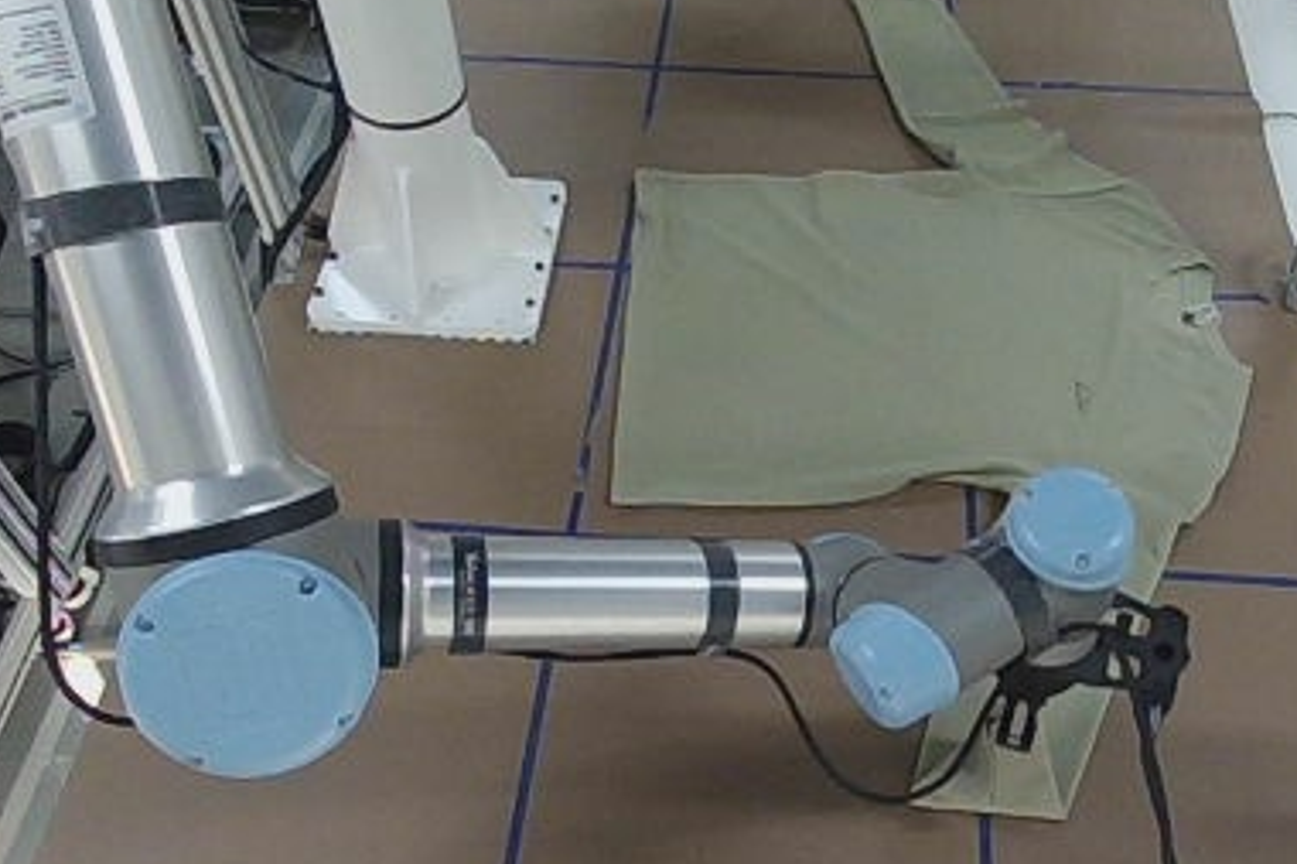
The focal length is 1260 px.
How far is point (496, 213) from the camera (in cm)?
141.7
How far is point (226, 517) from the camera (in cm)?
59.1
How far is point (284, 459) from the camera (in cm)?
62.5
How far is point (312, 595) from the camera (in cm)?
59.6
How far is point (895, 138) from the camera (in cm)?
162.8
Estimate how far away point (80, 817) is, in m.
1.080
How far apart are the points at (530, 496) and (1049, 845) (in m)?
0.606
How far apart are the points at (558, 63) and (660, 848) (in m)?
1.147
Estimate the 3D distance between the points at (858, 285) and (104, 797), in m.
0.942
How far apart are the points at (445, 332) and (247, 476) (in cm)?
83.6
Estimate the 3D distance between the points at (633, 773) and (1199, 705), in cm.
51.7
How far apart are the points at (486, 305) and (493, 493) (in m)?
0.261
